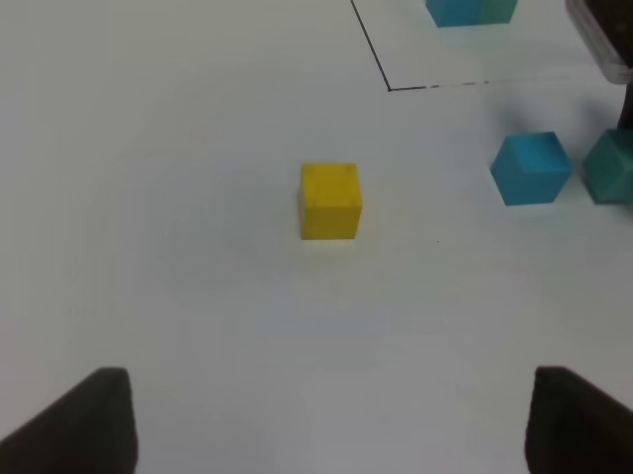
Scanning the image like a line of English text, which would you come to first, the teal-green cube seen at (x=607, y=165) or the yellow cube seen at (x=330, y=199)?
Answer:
the yellow cube
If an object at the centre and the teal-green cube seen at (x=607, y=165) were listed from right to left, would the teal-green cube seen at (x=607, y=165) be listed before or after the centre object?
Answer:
before
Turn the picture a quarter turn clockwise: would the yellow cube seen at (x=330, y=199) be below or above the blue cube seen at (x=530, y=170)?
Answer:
above
